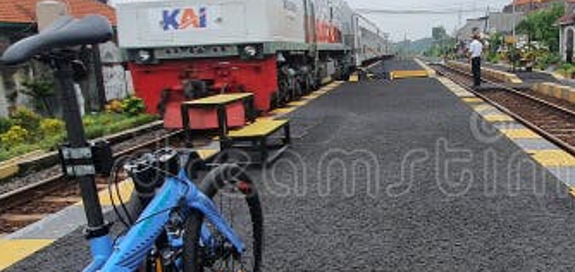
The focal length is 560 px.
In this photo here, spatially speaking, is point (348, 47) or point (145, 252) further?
point (348, 47)

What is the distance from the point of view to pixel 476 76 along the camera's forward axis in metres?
15.3

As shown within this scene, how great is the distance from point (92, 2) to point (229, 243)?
29.0 metres

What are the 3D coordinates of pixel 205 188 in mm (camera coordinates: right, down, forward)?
(-362, 252, 2757)

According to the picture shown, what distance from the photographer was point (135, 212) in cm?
244

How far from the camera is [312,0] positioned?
47.1 feet

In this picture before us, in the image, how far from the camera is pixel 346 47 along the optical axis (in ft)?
75.0

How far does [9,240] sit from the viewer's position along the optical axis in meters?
4.39

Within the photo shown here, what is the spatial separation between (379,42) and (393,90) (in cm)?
2867

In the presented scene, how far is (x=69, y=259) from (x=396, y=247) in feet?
6.89

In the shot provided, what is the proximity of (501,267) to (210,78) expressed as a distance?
23.2 ft

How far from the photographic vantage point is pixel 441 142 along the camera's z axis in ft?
23.6

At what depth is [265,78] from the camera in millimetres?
9554

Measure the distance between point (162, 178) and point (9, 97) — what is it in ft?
51.9

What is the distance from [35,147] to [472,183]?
728 cm

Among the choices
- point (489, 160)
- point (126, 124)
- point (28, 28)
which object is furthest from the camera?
point (28, 28)

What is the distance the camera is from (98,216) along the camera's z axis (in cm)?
215

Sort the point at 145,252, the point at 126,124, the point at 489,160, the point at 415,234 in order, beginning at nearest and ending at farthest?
the point at 145,252
the point at 415,234
the point at 489,160
the point at 126,124

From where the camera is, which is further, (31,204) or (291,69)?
(291,69)

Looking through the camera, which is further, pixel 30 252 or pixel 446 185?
pixel 446 185

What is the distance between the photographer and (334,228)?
13.2 feet

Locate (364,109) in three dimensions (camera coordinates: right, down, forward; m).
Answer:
(1.63, -0.54, 11.34)

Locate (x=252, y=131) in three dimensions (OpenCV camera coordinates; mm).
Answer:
(-338, -43, 6395)
